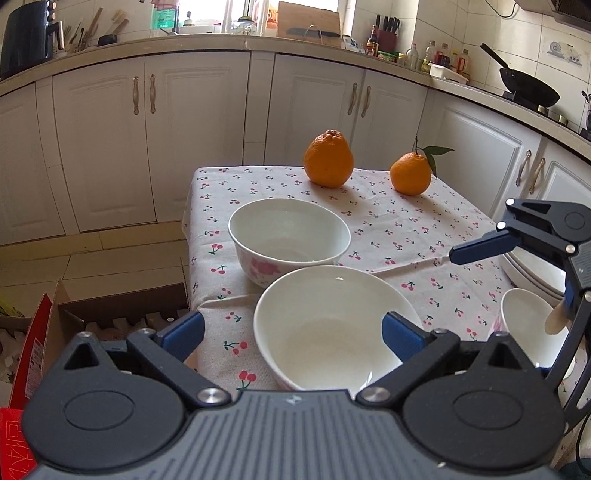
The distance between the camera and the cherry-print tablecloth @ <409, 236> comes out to 14.7 in.
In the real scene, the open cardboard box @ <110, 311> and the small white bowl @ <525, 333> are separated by 29.3 in, point to point.
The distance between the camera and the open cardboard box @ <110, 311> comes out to 20.4 in.
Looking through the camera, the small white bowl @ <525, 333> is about 8.5 in away.
